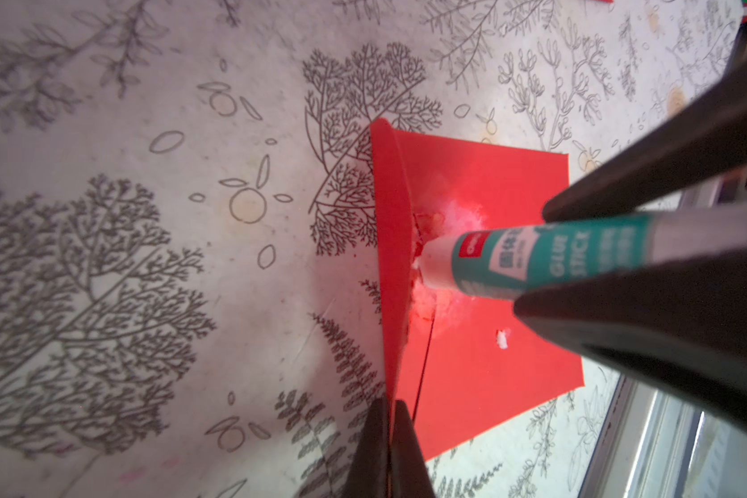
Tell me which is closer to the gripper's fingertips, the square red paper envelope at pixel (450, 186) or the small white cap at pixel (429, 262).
the small white cap
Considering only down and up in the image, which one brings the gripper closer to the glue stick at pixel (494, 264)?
up
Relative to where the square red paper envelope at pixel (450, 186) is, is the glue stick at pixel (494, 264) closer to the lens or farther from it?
closer
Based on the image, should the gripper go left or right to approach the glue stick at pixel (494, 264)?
right
